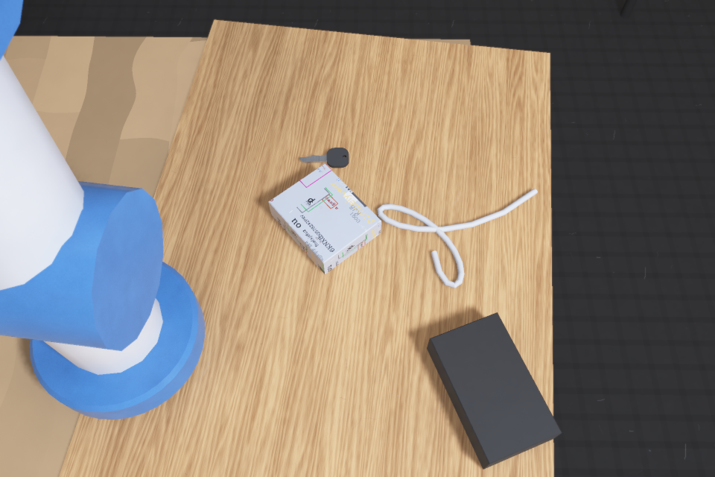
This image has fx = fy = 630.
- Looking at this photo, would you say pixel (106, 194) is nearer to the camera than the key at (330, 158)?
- Yes.
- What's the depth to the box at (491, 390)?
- About 51.9 centimetres.
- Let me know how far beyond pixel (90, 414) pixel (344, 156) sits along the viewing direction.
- About 14.2 centimetres.
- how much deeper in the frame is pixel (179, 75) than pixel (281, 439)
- About 19.1 centimetres.
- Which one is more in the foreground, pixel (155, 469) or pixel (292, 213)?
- Pixel (155, 469).
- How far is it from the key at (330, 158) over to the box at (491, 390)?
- About 28.6 centimetres.
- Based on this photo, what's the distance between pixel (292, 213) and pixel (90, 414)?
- About 24.4 centimetres.
